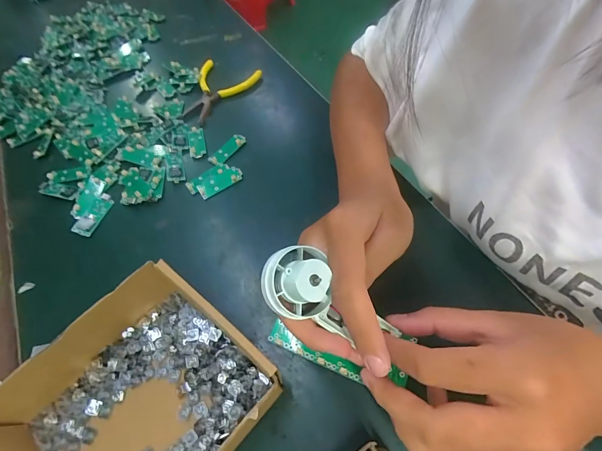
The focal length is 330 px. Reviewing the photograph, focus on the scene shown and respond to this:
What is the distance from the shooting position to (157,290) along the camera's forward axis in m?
0.29

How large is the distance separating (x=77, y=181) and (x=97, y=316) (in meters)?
0.21

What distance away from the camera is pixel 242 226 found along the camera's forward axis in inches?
13.57

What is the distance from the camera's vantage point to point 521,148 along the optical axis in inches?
8.56

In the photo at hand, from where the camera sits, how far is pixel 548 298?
0.27 meters

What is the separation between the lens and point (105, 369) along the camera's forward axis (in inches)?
10.56

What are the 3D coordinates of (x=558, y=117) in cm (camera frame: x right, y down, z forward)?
(15.1, -6.3, 19.4)

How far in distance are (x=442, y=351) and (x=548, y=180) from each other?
0.14 metres

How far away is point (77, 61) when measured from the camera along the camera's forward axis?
50.0 cm

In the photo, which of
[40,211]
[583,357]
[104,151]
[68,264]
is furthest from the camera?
[104,151]

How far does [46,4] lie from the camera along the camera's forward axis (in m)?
0.63

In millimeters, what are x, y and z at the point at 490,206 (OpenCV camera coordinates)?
(148, -15, 257)

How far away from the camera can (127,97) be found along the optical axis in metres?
0.46

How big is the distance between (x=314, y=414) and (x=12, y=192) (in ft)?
1.35

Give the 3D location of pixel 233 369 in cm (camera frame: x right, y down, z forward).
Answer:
(-5.3, 11.3, 25.8)

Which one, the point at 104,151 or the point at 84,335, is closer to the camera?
the point at 84,335

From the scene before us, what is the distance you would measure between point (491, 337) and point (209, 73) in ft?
1.59

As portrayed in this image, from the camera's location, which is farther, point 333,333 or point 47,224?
point 47,224

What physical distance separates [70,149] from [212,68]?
0.22 meters

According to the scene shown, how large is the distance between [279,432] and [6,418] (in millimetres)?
197

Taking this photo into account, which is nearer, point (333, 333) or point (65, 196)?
point (333, 333)

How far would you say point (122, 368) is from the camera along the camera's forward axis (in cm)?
26.5

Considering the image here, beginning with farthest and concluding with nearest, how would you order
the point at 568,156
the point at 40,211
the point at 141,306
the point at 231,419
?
1. the point at 40,211
2. the point at 141,306
3. the point at 231,419
4. the point at 568,156
